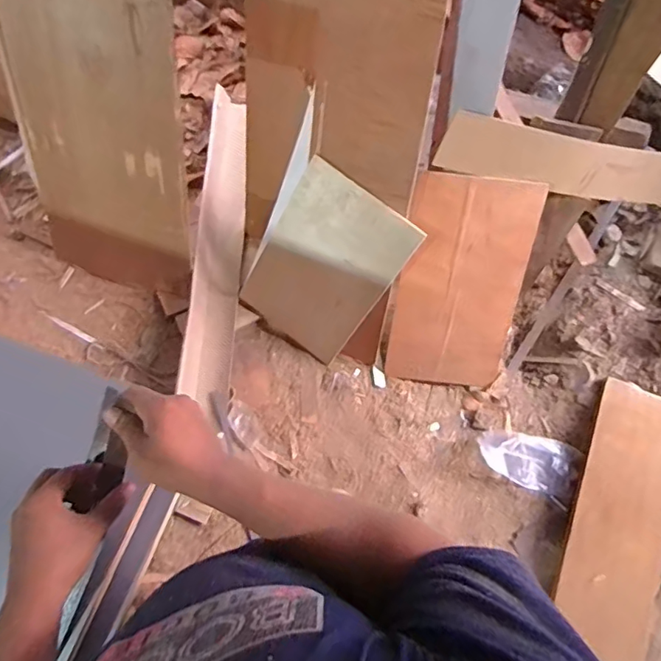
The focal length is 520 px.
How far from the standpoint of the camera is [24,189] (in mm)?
1886

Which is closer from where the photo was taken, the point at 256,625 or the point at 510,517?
the point at 256,625

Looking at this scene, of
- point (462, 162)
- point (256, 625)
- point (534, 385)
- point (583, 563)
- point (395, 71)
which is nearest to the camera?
point (256, 625)

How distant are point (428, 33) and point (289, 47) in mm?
370

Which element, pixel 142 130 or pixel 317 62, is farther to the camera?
pixel 142 130

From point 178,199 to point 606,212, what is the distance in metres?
1.381

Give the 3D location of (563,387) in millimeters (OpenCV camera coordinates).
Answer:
(739, 181, 1637)

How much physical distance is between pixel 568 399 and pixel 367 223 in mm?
863

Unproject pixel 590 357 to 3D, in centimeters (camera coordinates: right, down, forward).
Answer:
(82.5, 8.5, 163.6)

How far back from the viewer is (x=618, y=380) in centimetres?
161.1

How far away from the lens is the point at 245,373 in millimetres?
1614

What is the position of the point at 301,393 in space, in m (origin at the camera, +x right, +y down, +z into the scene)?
(-0.091, 0.197, 1.607)

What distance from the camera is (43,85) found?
4.774 ft

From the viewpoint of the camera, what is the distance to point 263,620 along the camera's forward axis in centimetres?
33.1

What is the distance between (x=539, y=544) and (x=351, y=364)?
2.508ft

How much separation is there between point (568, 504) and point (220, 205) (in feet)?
4.760

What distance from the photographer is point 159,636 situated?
0.372 metres

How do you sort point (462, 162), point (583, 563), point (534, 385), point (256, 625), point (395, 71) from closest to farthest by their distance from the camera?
point (256, 625) → point (395, 71) → point (462, 162) → point (583, 563) → point (534, 385)

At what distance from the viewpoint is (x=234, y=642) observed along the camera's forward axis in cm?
31.8

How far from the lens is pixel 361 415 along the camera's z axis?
159.6 cm

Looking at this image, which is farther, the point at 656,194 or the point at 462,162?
the point at 656,194

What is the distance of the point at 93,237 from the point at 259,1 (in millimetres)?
920

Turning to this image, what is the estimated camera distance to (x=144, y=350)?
5.464 ft
